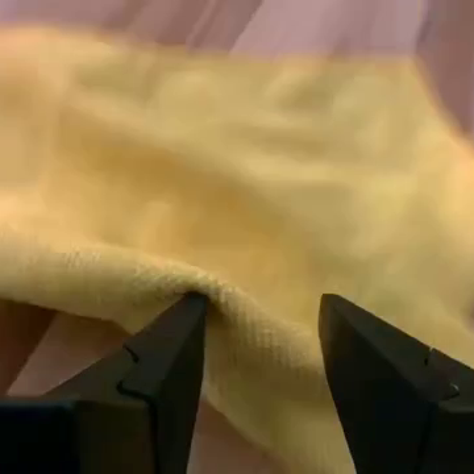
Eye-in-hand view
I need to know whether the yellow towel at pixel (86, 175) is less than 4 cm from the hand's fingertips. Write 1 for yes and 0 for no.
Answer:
0
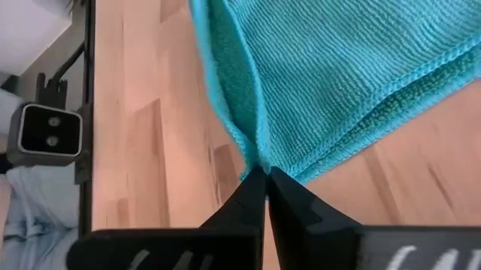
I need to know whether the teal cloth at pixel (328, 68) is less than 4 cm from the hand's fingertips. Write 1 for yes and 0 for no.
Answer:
0
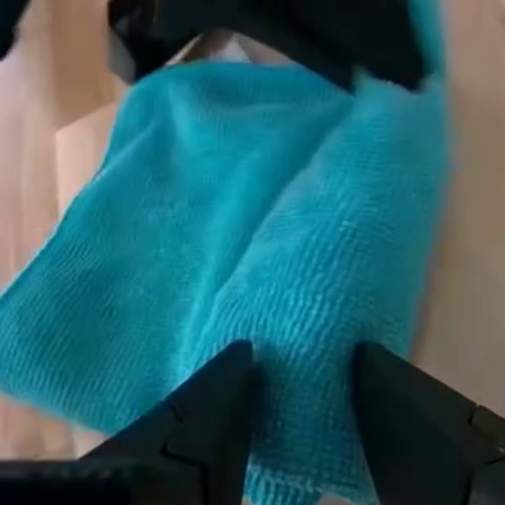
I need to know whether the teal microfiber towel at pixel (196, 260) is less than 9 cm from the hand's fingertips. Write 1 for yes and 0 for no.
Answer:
1
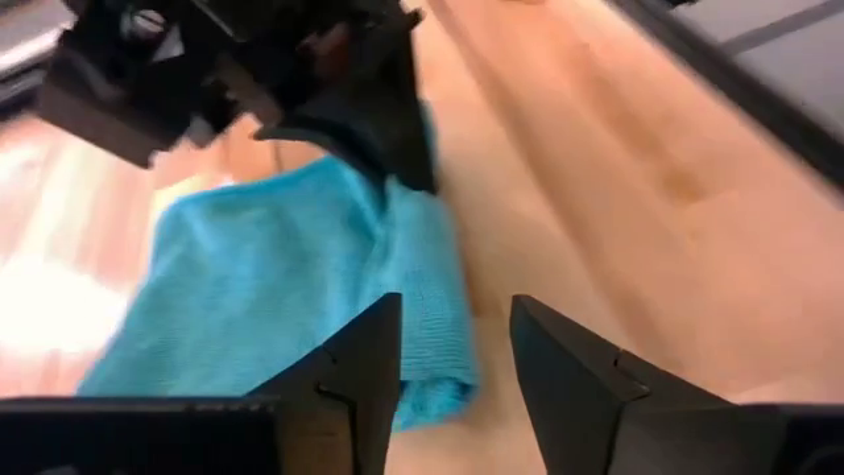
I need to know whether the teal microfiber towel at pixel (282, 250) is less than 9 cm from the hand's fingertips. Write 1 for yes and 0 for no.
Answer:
0
